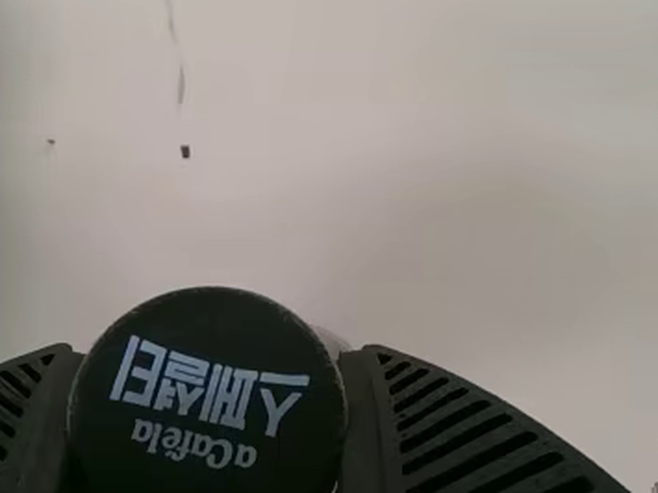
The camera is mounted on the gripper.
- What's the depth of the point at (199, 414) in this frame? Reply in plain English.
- The point at (199, 414) sits 98mm from the camera.
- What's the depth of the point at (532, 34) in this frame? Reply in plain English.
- The point at (532, 34) sits 375mm from the camera.
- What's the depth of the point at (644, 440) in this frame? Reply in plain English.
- The point at (644, 440) sits 307mm from the camera.
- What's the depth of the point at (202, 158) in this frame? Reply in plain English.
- The point at (202, 158) sits 326mm from the camera.
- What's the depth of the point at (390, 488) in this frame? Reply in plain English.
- The point at (390, 488) sits 88mm from the camera.
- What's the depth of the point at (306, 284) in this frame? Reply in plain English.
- The point at (306, 284) sits 311mm from the camera.
